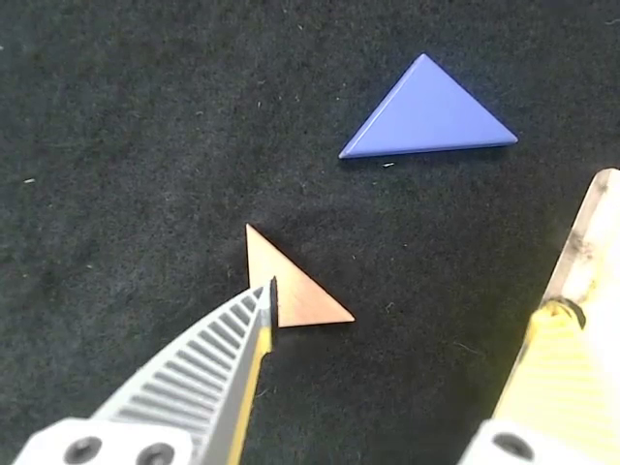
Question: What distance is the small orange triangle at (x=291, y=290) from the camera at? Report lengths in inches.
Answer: About 5.8 in.

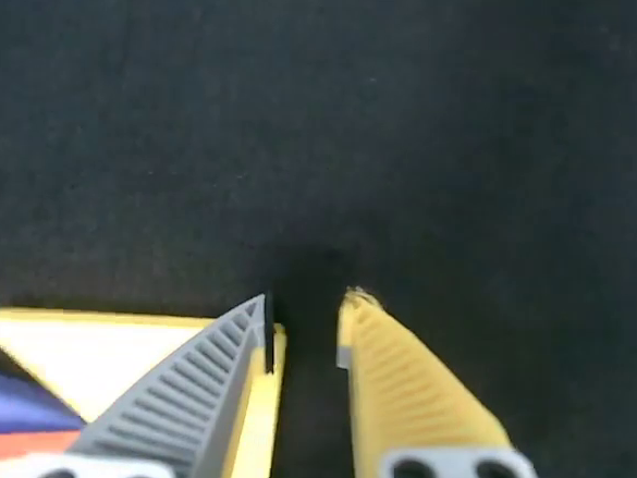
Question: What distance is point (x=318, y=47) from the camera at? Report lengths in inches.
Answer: About 4.5 in.

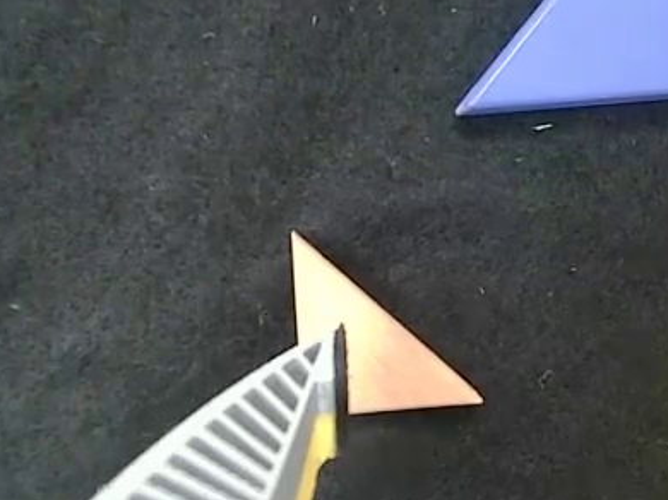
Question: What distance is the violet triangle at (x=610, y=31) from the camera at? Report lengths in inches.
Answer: About 5.6 in.

